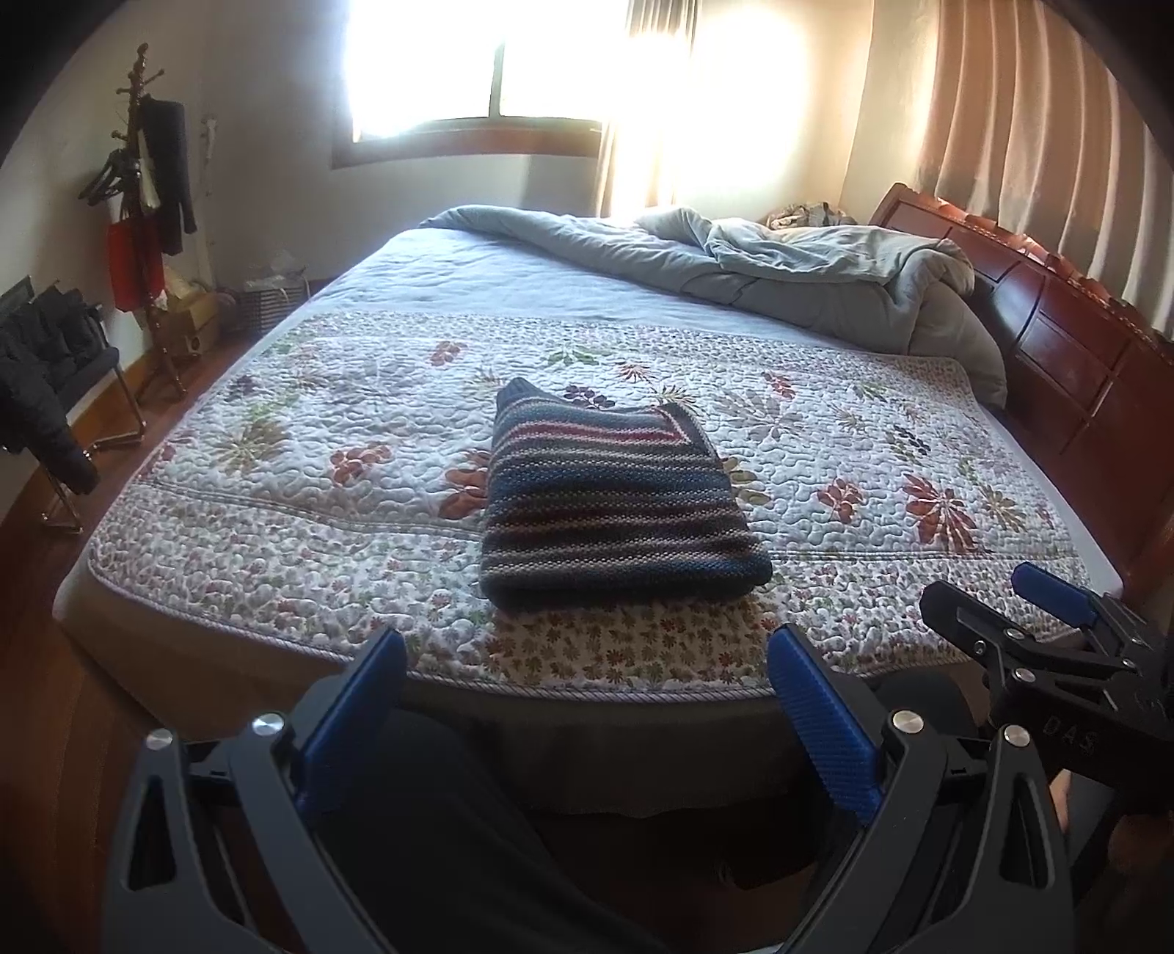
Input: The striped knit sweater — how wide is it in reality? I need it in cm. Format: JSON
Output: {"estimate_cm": 23.1}
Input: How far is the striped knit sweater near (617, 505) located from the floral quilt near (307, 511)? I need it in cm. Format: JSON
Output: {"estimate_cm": 32.4}
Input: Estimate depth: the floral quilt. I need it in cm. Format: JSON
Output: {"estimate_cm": 41.4}
